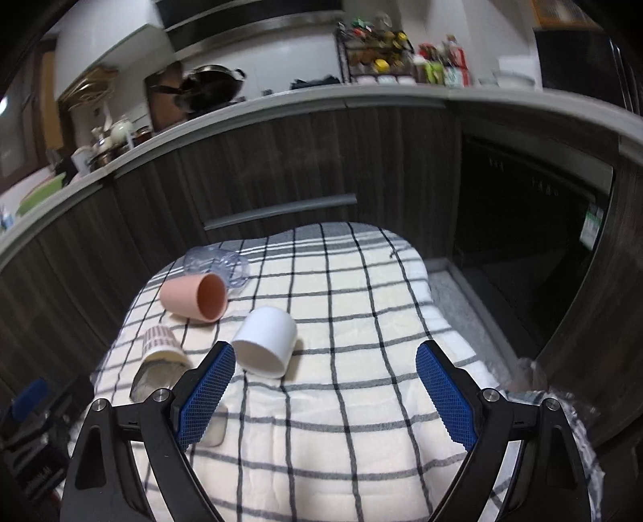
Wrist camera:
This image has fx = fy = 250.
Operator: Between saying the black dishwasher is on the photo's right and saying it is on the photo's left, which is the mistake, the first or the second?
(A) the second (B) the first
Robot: (A) the second
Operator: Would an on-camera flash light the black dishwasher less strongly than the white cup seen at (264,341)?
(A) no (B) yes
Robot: (B) yes
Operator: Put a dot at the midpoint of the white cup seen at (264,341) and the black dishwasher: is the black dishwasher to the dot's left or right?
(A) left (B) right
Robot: (B) right
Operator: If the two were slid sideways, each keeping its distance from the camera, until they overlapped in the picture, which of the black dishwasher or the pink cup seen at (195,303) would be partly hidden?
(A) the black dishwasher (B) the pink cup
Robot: (A) the black dishwasher
